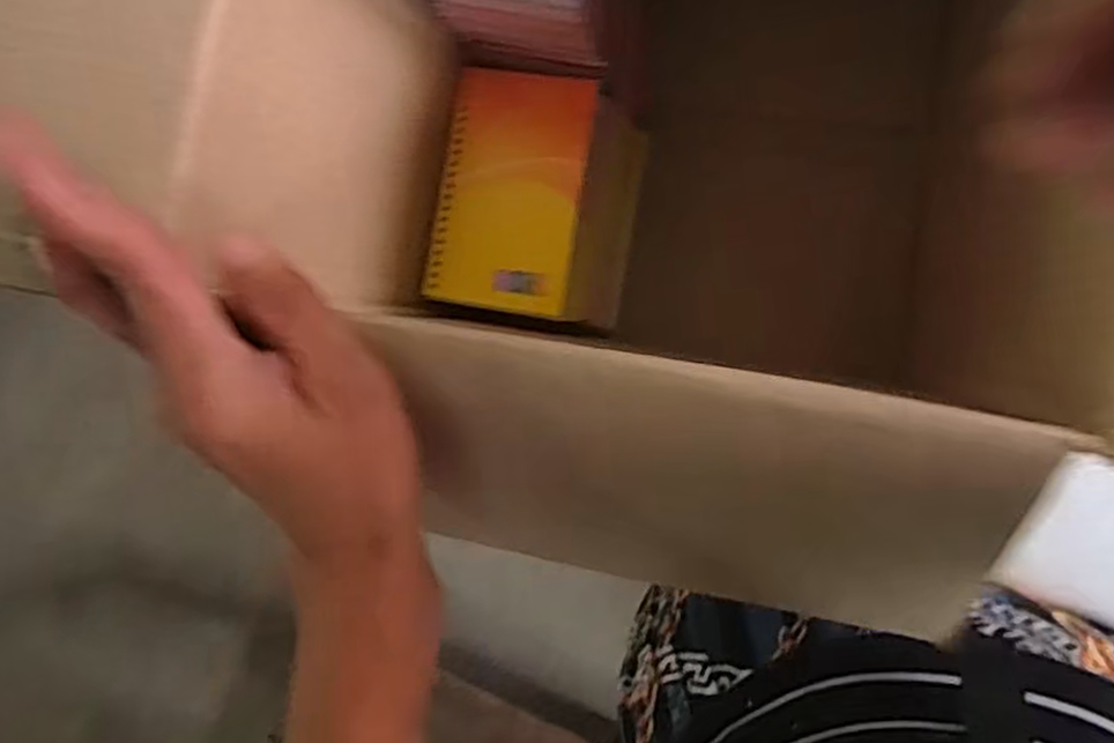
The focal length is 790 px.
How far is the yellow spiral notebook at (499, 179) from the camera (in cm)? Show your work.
Endpoints: (528, 72), (488, 312)
Real size ≈ 13.4 cm
Apparent size = sqrt((528 - 488)^2 + (312 - 72)^2) = 243 px
Distance from the camera = focal length * real size / apparent size = 790 * 13.4 / 243 = 43.6 cm
